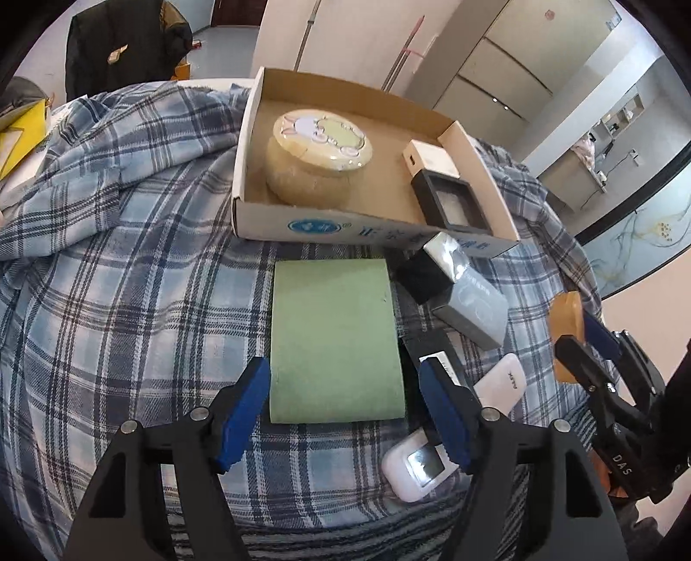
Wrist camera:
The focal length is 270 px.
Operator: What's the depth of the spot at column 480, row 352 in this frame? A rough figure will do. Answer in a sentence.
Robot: The spot at column 480, row 352 is at a depth of 0.19 metres.
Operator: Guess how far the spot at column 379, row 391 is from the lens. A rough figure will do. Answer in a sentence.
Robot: From where the picture was taken, the spot at column 379, row 391 is about 0.13 metres away.
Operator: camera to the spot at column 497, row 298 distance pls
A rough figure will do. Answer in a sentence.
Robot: The distance from the camera to the spot at column 497, row 298 is 0.19 metres.
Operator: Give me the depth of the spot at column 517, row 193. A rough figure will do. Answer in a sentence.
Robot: The estimated depth of the spot at column 517, row 193 from the camera is 0.28 metres.
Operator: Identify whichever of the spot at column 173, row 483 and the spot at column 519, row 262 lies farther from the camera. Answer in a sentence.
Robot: Comparing how far the spot at column 173, row 483 and the spot at column 519, row 262 are from the camera, the farther is the spot at column 519, row 262.
